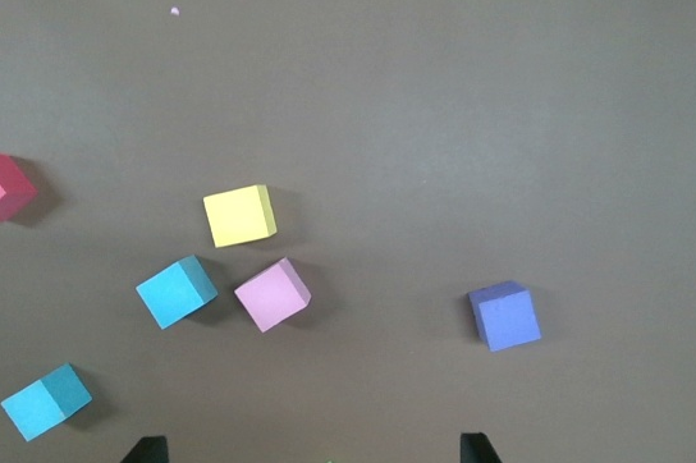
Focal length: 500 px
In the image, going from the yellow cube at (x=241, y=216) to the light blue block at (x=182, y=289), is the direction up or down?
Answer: down
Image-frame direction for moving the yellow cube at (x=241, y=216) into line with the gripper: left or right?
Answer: right
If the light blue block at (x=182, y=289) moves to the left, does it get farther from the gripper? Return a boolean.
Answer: true
